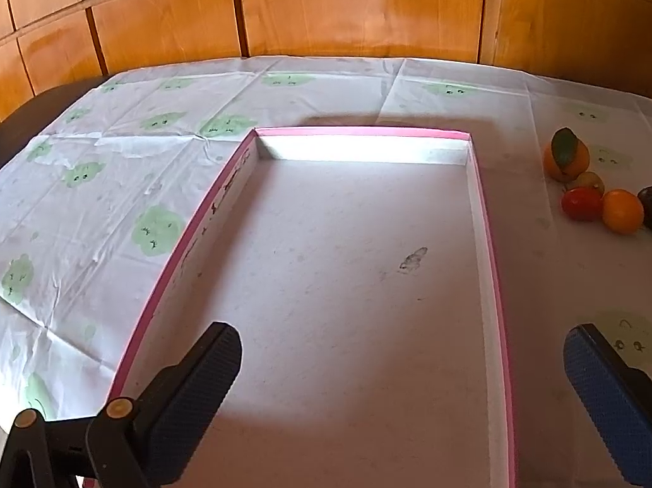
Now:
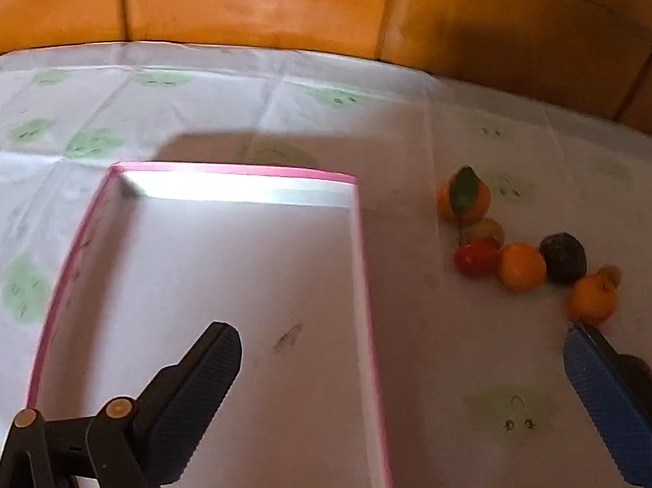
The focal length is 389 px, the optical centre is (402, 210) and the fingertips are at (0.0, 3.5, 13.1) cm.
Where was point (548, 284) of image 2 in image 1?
[647, 230]
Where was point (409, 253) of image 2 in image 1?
[522, 201]
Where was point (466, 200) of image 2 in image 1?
[568, 156]
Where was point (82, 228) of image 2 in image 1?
[225, 172]
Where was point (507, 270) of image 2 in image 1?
[610, 212]
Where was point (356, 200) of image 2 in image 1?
[473, 154]
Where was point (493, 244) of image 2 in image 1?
[595, 192]
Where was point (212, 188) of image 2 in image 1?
[344, 148]
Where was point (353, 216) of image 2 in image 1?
[471, 166]
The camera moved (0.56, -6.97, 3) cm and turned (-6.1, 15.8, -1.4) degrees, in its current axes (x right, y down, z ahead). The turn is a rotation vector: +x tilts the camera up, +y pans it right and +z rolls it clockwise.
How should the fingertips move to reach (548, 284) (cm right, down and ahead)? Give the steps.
Match in image 1: (647, 230)
Lens distortion: large, but it mostly cancels out here
Corrected for the turn = (647, 230) rotated by (6.1, -15.8, 1.4) degrees = (516, 192)
Parallax in y = 192 - 284 = -92 px
Pixels from centre = 192 - 210 = -18 px
Depth = (focal length · move down - pixels from centre · move ahead) / parallax = (389 · (-6.97) - (-18) · 3) / (-92) = (-2711.33 - (-54)) / (-92) = -2657.33 / (-92) = 28.9 cm
Right of the camera ≈ 11.6 cm
Down from the camera ≈ 5.8 cm
From the fingertips = (right, down, depth) - fingertips = (11.6, 5.8, 28.9) - (0.0, 3.5, 13.1) = (11.6, 2.3, 15.8) cm
Between the fingers? no
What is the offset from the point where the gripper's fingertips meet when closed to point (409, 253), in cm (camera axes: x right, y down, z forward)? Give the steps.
Match in image 1: (522, 201)
Lens distortion: small
Corrected for the turn = (522, 201) rotated by (6.1, -15.8, 1.4) degrees = (412, 162)
Parallax in y = 162 - 253 = -91 px
Pixels from centre = 162 - 210 = -48 px
Depth = (focal length · move down - pixels from centre · move ahead) / parallax = (389 · (-6.97) - (-48) · 3) / (-91) = (-2711.33 - (-144)) / (-91) = -2567.33 / (-91) = 28.2 cm
Right of the camera = (x - centre x) · depth / focal length = (409 - 402) · 28.2 / 389 = 0.5 cm
Down from the camera = (y - centre y) · depth / focal length = (253 - 210) · 28.2 / 389 = 3.1 cm
From the fingertips = (right, down, depth) - fingertips = (0.5, 3.1, 28.2) - (0.0, 3.5, 13.1) = (0.5, -0.4, 15.1) cm
Between the fingers? no
